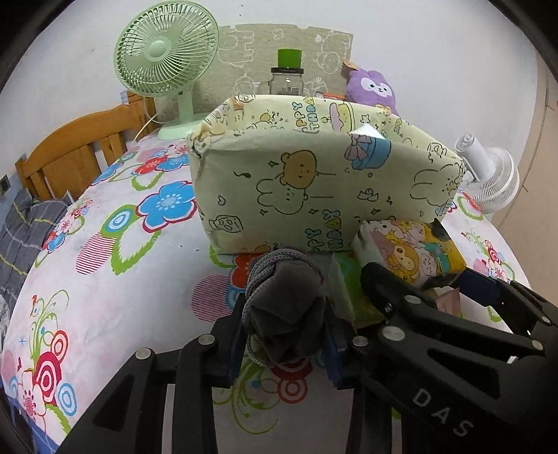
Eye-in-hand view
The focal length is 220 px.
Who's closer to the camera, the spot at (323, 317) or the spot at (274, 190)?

the spot at (323, 317)

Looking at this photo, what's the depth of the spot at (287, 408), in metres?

approx. 0.094 meters

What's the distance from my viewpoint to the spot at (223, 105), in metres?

approx. 0.158 meters

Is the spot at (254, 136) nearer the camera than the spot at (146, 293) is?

yes

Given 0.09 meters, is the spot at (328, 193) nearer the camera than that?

no

